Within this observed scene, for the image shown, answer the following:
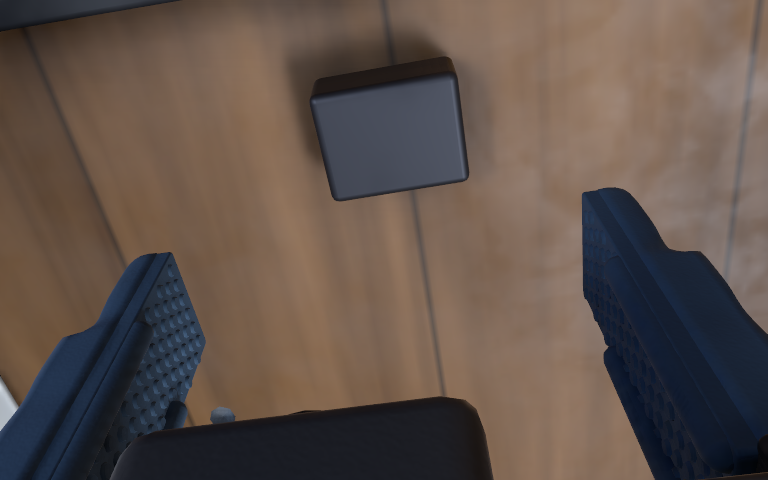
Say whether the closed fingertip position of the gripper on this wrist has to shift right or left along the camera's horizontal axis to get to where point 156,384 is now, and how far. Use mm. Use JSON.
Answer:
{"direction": "left", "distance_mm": 46}

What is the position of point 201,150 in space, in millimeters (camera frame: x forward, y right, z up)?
(260, -72, 35)

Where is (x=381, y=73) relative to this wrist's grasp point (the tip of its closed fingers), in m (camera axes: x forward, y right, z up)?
(0.075, 0.000, 0.067)

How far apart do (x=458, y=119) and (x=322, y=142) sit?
0.159ft

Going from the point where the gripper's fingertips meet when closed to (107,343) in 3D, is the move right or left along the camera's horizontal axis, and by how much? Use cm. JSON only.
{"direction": "left", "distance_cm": 5.2}

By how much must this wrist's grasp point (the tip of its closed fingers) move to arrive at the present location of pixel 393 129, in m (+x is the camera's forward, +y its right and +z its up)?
(0.072, 0.004, 0.046)

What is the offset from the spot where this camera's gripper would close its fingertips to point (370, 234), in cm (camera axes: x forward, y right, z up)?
(12.1, -0.5, 1.0)

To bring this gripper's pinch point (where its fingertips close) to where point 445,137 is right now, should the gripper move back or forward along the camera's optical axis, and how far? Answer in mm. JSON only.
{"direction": "forward", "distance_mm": 74}

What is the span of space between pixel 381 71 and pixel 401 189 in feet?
0.141

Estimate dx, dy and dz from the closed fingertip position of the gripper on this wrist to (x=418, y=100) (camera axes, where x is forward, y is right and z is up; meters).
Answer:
(0.067, 0.012, 0.055)

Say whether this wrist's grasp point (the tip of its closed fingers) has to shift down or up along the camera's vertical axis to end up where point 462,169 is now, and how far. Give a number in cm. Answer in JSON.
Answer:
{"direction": "up", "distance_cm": 3.3}

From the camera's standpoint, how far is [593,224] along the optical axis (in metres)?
0.140

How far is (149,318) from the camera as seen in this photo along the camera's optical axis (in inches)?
5.38

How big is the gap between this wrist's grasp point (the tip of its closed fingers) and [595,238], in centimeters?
5.0

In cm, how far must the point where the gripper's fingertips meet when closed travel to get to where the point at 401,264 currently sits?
12.9

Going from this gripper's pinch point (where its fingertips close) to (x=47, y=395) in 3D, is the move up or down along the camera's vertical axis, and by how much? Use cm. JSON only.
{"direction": "down", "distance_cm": 2.0}

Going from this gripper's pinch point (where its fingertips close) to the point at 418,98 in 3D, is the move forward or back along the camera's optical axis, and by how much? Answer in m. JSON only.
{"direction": "forward", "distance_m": 0.066}

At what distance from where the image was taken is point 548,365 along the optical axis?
316 mm

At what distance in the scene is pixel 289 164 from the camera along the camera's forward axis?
263 millimetres

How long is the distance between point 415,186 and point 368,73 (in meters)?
0.044
